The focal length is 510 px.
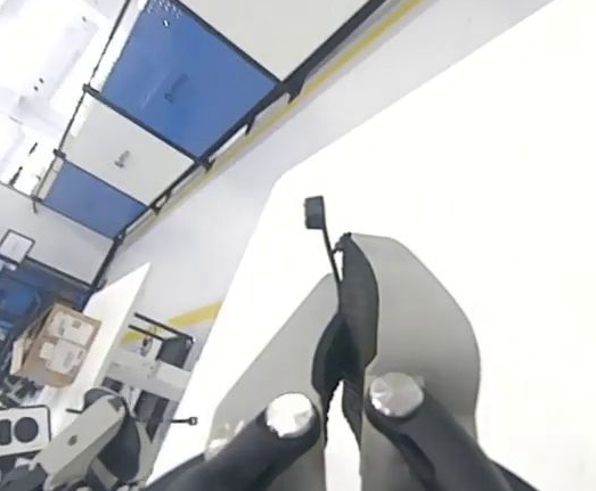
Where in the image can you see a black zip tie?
(311, 209)

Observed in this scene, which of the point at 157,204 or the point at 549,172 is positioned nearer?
the point at 549,172

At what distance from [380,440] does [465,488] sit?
1.8cm

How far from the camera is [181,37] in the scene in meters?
2.875

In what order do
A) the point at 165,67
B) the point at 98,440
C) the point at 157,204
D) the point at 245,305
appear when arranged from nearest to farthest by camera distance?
1. the point at 98,440
2. the point at 245,305
3. the point at 165,67
4. the point at 157,204

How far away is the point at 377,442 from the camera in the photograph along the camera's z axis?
0.270ft

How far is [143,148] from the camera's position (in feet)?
13.019

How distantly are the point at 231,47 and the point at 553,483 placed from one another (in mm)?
2892

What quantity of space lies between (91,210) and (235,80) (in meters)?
2.463

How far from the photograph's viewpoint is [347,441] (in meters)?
0.398

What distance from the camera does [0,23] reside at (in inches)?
207.65

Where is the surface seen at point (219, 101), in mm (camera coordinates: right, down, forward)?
(-437, -854, 3235)

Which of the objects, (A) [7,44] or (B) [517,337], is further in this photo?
(A) [7,44]

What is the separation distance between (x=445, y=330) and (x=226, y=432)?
0.141ft

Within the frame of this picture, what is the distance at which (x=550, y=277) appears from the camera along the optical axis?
0.304 m

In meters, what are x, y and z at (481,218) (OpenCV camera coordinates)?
(0.149, -0.021, 0.392)

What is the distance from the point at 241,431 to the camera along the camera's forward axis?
0.083 meters

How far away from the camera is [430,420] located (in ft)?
0.251
